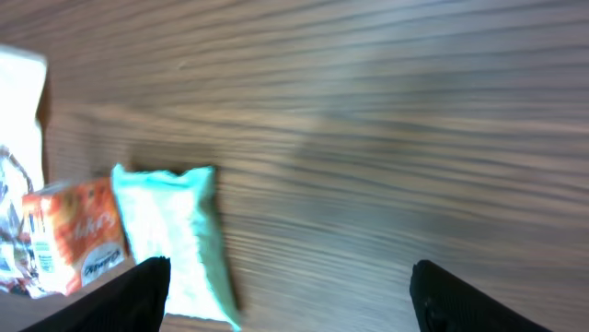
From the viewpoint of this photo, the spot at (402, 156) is 16 cm away.
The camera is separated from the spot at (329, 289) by 20 cm.
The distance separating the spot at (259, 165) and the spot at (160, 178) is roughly 6 cm.
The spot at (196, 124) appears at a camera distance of 20 cm.
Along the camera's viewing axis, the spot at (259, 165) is 19 cm out.
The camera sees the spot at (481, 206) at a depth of 16 cm.
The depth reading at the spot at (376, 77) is 16 cm.
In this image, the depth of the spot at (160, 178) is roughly 19 cm.
